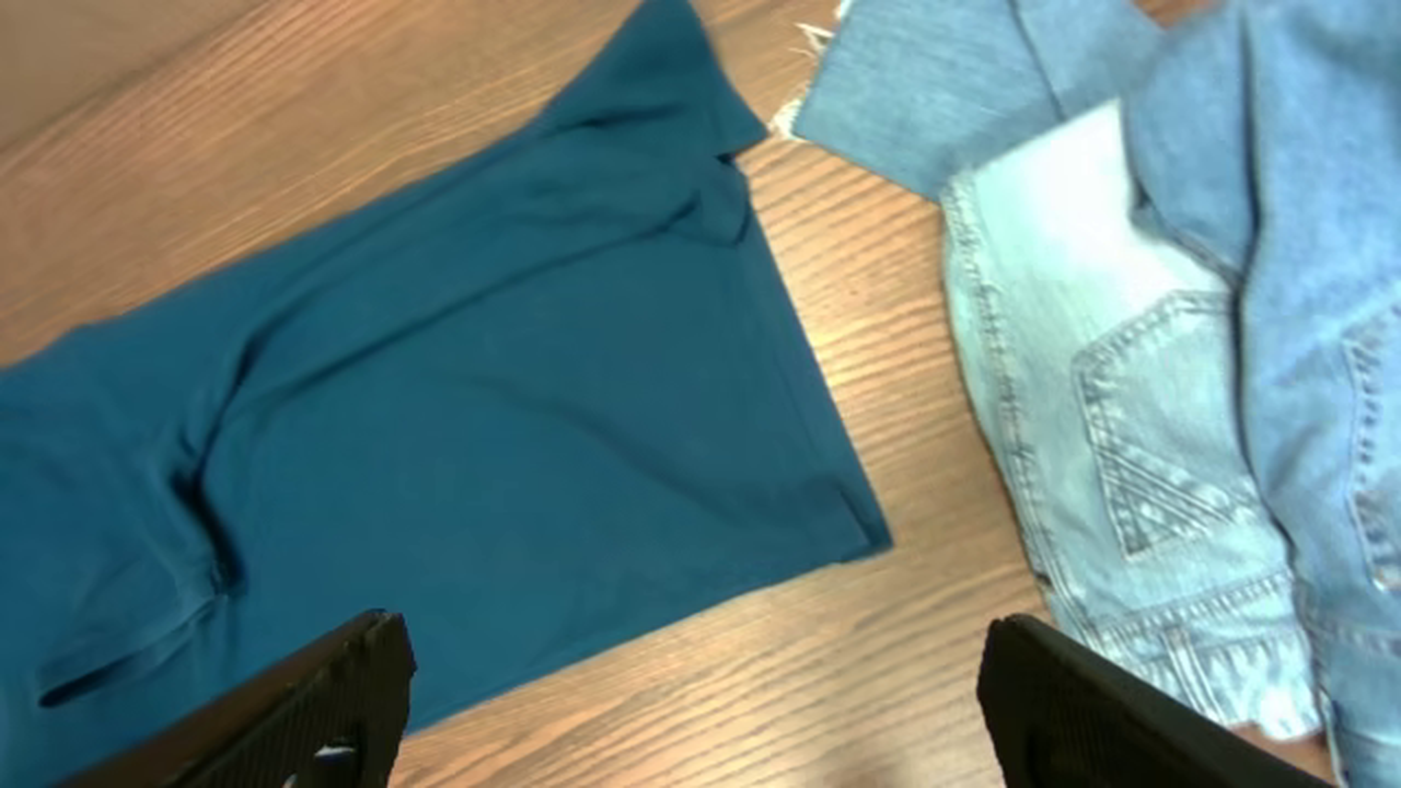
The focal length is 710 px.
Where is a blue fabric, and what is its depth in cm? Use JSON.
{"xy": [951, 77], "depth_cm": 41.7}
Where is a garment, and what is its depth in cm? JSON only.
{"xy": [469, 419], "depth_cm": 46.7}
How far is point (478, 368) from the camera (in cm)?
46.7
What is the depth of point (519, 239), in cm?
45.8
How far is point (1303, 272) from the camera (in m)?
0.334
